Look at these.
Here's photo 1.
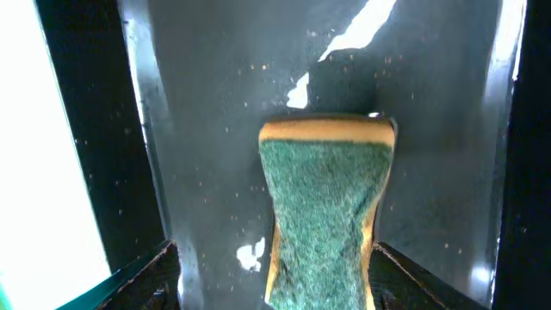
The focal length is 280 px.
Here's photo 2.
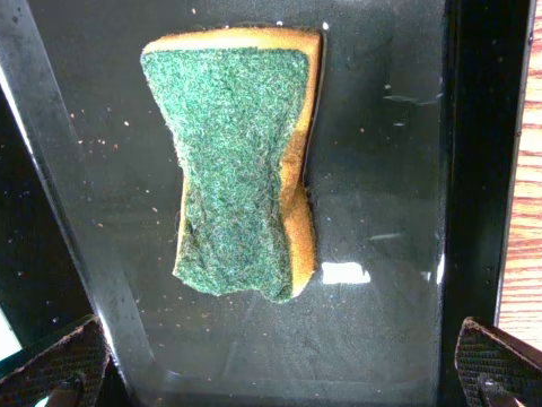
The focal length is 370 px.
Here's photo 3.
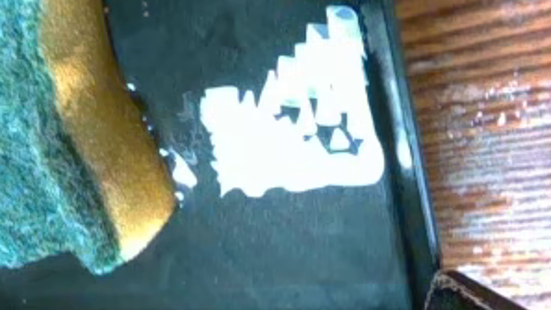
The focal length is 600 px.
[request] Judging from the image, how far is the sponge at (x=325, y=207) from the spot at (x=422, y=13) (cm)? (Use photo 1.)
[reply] 8.7 centimetres
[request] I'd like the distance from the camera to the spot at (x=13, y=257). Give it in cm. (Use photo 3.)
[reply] 13.8 centimetres
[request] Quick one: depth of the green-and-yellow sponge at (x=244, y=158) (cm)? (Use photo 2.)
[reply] 11.8 centimetres
